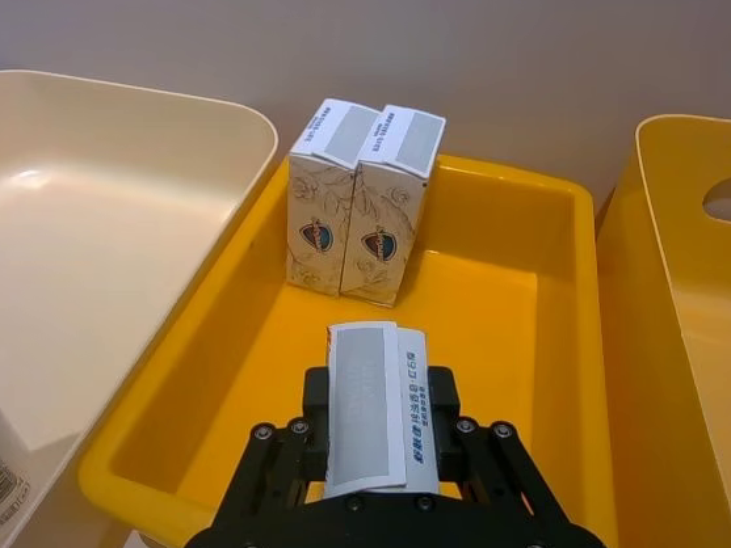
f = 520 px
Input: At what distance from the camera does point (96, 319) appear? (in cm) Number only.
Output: 30.6
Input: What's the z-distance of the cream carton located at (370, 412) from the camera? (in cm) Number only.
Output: 15.2
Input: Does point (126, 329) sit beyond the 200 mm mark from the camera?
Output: Yes
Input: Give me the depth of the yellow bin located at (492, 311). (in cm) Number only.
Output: 32.5
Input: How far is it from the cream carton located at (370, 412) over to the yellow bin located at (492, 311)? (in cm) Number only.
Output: 19.0
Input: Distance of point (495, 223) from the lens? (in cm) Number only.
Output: 32.9
